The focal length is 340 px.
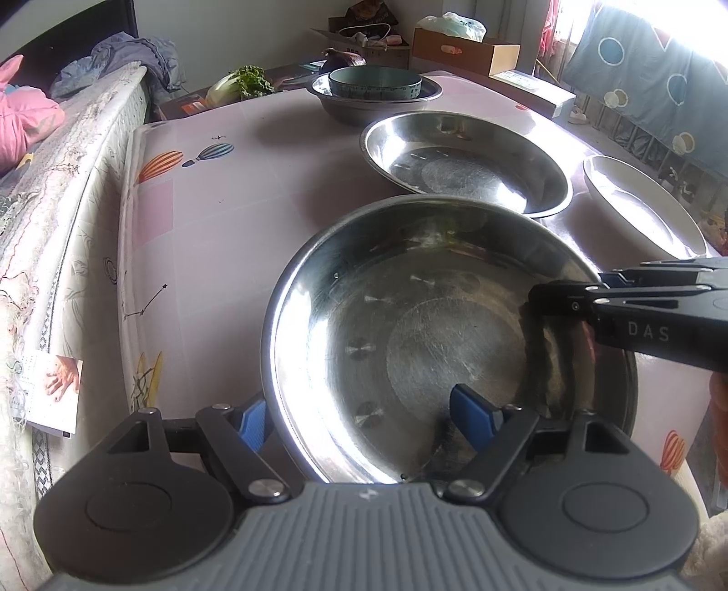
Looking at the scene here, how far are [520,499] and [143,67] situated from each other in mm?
1528

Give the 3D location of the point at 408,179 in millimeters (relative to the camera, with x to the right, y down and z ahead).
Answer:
(37, -118, 288)

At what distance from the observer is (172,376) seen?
0.577ft

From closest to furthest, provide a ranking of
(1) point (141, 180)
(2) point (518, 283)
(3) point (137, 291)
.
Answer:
(2) point (518, 283) < (3) point (137, 291) < (1) point (141, 180)

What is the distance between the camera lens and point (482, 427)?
0.106m

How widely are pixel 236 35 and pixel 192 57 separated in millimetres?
256

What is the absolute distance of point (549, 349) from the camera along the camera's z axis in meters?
0.173

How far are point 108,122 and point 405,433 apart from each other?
2.379 ft

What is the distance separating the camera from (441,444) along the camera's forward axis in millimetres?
146

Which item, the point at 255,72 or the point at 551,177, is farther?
the point at 255,72

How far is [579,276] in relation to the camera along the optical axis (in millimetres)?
172

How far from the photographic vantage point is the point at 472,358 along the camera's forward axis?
0.175m

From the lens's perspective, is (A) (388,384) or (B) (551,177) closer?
(A) (388,384)

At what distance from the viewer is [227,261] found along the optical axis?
22.9cm

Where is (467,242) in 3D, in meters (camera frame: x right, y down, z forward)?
(0.063, -0.043, 0.203)

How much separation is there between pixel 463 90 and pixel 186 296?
55.8 cm

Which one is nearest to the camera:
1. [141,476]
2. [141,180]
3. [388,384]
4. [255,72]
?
[141,476]

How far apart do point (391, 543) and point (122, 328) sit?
0.252m

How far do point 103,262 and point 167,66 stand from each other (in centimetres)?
120.5

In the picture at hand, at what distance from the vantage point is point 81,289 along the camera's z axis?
28.8cm

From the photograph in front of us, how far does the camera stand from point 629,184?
315 mm

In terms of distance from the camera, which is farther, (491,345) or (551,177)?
(551,177)

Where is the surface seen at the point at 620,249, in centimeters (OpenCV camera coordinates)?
(24.9, -6.0, 26.1)
